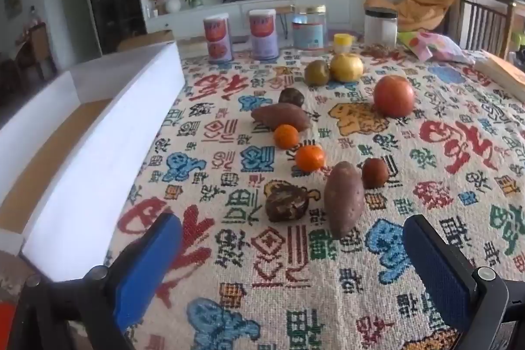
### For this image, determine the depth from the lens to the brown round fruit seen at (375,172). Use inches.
In camera coordinates, the brown round fruit seen at (375,172) has a depth of 10.4 in.

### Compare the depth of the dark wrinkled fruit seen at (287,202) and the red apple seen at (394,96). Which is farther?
Of the dark wrinkled fruit seen at (287,202) and the red apple seen at (394,96), the one with the larger depth is the red apple.

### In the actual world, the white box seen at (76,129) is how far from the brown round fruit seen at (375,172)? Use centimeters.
The segment joining the white box seen at (76,129) and the brown round fruit seen at (375,172) has a length of 53.7 cm.

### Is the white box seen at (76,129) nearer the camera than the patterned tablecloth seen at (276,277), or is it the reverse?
Comparing the white box seen at (76,129) with the patterned tablecloth seen at (276,277), the nearer to the camera is the patterned tablecloth.

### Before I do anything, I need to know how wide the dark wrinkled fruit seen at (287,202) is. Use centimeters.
The real width of the dark wrinkled fruit seen at (287,202) is roughly 4.0 cm.

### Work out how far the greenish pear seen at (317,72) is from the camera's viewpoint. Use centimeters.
Looking through the camera, the greenish pear seen at (317,72) is about 46.5 cm away.

